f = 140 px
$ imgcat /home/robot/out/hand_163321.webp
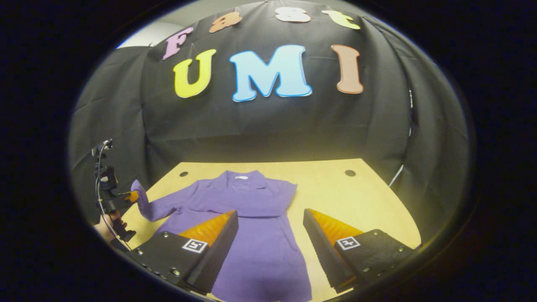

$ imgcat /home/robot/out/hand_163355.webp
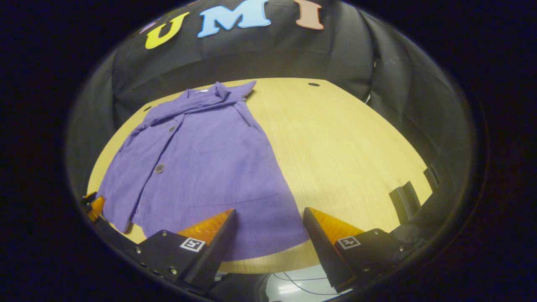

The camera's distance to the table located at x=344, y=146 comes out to 0.213 m.
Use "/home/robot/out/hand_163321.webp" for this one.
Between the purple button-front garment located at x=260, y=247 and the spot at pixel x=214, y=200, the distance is 0.266 m.
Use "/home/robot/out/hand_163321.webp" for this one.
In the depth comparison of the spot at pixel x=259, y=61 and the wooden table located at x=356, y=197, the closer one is the wooden table located at x=356, y=197.
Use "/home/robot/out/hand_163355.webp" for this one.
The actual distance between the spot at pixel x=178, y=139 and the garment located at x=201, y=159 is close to 0.093 m.
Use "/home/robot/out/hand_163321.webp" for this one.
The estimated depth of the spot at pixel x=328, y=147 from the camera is 0.611 m.
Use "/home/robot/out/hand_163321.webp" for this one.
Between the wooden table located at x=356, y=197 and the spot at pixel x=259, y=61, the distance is 0.716 m.
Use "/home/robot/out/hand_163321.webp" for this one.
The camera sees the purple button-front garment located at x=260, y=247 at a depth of 0.237 m.
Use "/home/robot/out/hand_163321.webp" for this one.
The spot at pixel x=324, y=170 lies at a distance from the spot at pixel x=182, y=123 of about 0.799 m.
